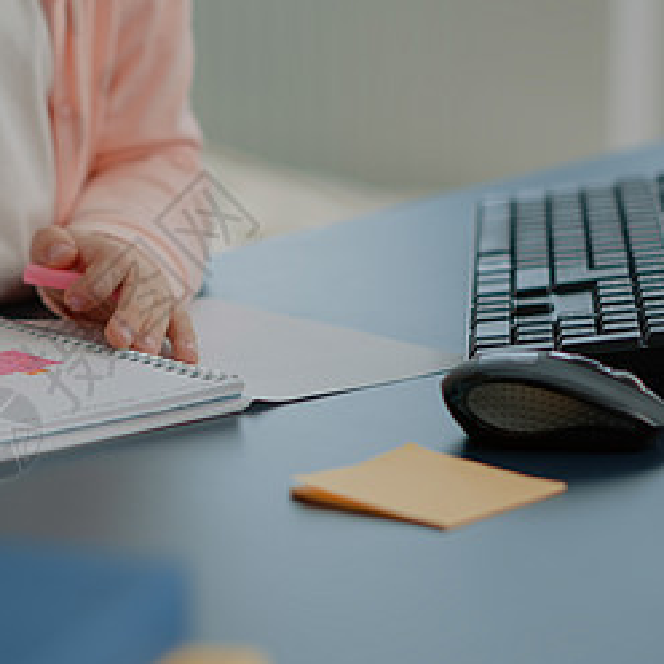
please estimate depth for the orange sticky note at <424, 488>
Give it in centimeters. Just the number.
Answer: 92.8
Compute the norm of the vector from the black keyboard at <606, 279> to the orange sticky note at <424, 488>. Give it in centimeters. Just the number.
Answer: 26.5
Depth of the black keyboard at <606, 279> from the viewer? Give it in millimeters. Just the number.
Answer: 1149
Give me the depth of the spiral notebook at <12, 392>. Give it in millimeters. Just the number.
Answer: 1013
